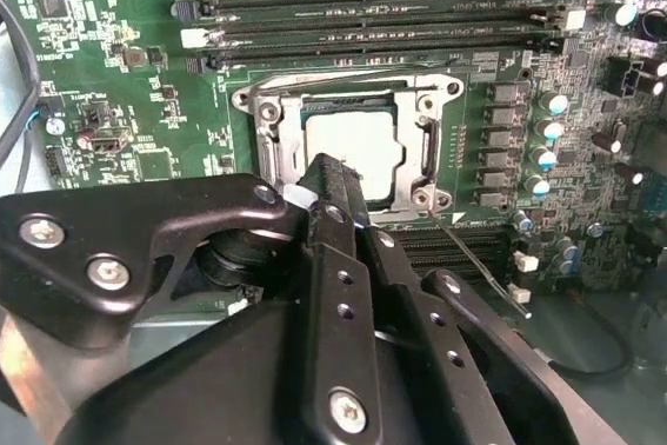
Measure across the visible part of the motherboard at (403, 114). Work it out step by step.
Actual size ≈ 29.0 cm
Opposite edges: (39, 114), (659, 114)
Size in the image = 659 − 39 = 620 px
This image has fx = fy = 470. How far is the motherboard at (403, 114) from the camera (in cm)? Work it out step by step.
Depth = focal length × actual size / size in the image = 470 × 29.0 / 620 = 22.0 cm
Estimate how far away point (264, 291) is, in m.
0.115
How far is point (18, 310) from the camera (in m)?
0.066
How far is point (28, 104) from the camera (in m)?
0.190
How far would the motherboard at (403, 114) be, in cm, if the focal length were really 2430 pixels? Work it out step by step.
Depth = focal length × actual size / size in the image = 2430 × 29.0 / 620 = 113.7 cm
